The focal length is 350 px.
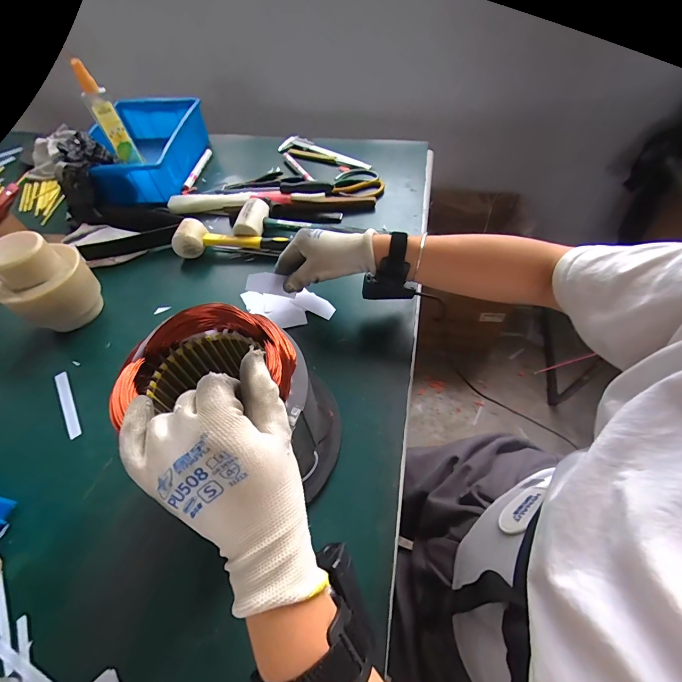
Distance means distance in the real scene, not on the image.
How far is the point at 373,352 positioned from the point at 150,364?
0.923 ft

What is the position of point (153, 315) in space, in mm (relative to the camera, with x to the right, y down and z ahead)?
(-288, -39, 536)

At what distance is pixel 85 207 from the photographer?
669 mm

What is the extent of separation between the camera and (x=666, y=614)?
0.572ft

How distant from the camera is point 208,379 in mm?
225

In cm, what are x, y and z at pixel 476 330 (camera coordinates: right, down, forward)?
(55.6, -4.2, 142.7)

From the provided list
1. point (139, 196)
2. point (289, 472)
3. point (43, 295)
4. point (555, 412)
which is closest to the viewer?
point (289, 472)

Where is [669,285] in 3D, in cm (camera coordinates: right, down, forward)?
(24.6, -4.2, 26.1)

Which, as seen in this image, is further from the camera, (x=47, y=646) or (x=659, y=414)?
(x=47, y=646)

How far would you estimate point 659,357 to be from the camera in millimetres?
254

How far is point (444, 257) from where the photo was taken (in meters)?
0.409

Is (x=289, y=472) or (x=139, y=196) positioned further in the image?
(x=139, y=196)

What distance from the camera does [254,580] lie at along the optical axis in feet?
0.644

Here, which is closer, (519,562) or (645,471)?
(645,471)

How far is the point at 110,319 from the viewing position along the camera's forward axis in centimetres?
53.9

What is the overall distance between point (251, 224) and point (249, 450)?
48.1cm

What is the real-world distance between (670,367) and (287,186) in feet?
2.023

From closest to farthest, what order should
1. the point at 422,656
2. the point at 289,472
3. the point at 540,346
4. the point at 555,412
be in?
the point at 289,472
the point at 422,656
the point at 555,412
the point at 540,346

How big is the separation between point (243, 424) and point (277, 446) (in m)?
0.028

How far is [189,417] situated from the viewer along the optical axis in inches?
8.28

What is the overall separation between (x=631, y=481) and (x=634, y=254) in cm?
19.4

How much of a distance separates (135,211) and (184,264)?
16.0 centimetres

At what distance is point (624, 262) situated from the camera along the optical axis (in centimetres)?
30.3
